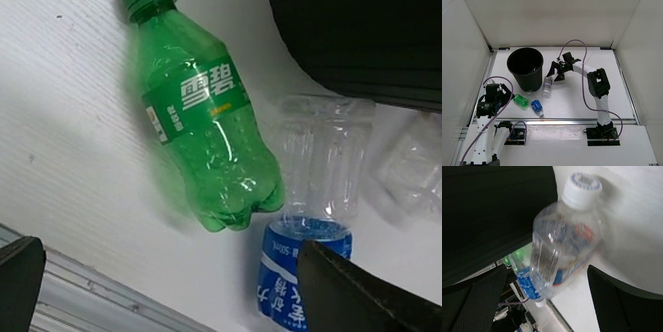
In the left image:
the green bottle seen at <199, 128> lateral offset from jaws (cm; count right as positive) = 1.3
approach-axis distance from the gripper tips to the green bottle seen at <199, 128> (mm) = 114
